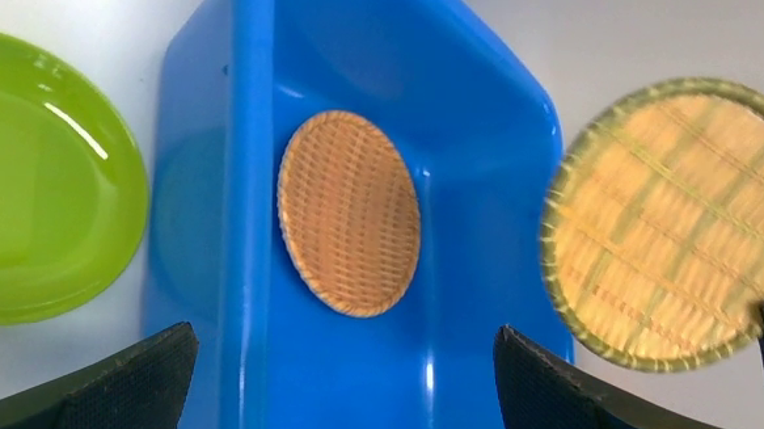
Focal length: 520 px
<question>Looking down the gripper's axis, how far ahead of the tips is the smooth lime-green plate at x=45, y=197?</question>
<answer>127 mm</answer>
<question>In gripper-forward terms, how far away is the woven bamboo plate at x=663, y=217 from the tips?</question>
<answer>143 mm</answer>
<question>How far does the woven bamboo plate at x=663, y=217 sit to either side of the jaws?</question>
<answer>right 188 mm</answer>
